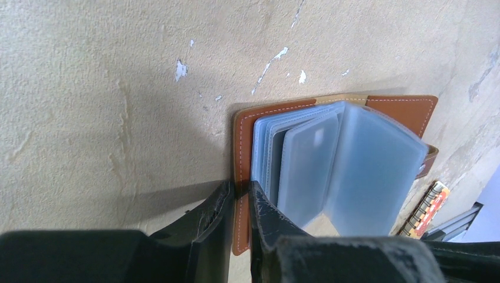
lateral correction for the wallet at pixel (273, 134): right: 1.8 cm
